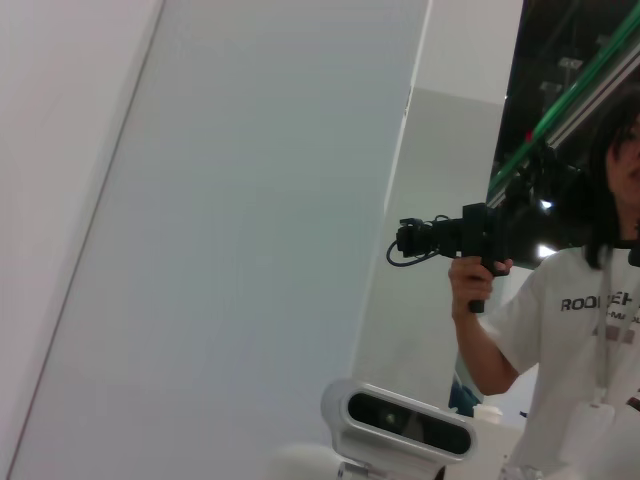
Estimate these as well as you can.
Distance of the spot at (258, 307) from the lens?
75.5 centimetres
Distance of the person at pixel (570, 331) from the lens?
97.3 centimetres
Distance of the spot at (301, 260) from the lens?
76.5 centimetres
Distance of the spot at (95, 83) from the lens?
71.6 centimetres
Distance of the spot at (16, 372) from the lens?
67.5 centimetres
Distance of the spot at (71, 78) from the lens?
67.0 centimetres
